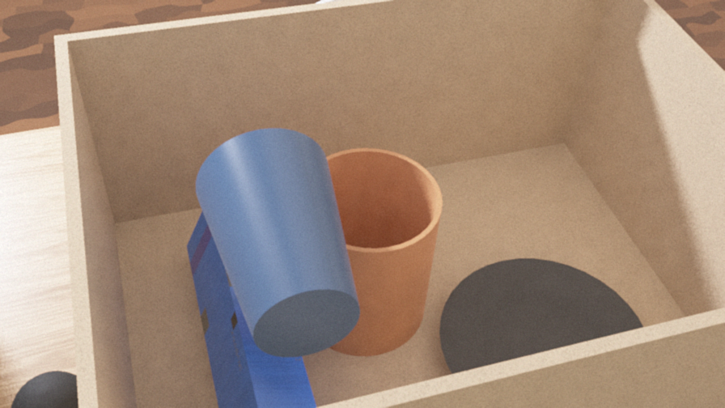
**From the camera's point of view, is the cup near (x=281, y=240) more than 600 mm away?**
No

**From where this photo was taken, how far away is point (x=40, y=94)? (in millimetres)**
2003 mm

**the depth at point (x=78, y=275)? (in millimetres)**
368 mm

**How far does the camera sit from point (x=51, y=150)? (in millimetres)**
672 mm

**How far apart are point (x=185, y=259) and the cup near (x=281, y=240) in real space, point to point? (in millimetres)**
227 mm

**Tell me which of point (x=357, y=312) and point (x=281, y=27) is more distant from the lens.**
Point (x=281, y=27)

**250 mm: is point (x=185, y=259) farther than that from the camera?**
Yes

